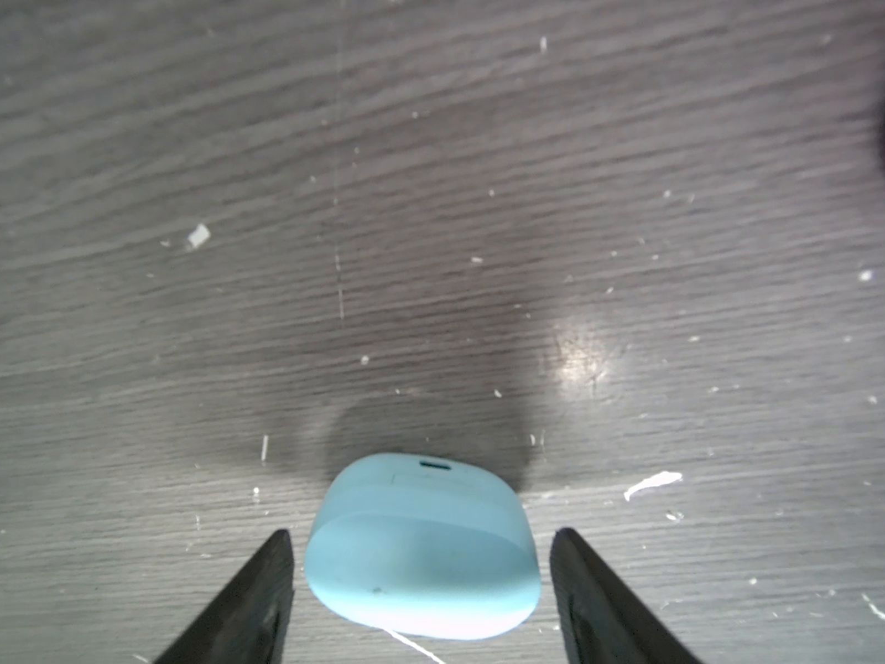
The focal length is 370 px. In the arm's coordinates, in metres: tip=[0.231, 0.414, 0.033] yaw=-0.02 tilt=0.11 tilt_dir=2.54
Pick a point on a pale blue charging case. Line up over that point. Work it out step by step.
Pale blue charging case: pixel (424, 545)
Going straight down, the gripper lands at: (432, 546)
Error right in the image ≈ -0.001 m
Error up in the image ≈ 0.008 m
Image right, in the arm's axes = (cos(yaw), sin(yaw)) = (cos(-0.02), sin(-0.02)) = (1.000, -0.020)
Image up, in the arm's axes = (-sin(yaw), cos(yaw)) = (0.020, 1.000)
Move = error right · image right + error up · image up = -0.001 · (1.000, -0.020) + 0.008 · (0.020, 1.000) = (-0.001, 0.008) m
New position = tip + move = (0.231, 0.414) + (-0.001, 0.008) = (0.230, 0.422) m
Distance to move = √((-0.001)² + 0.008²) = 0.008 m
Lined up before moving (within 0.02 m)? 0.008 < 0.02, so yes
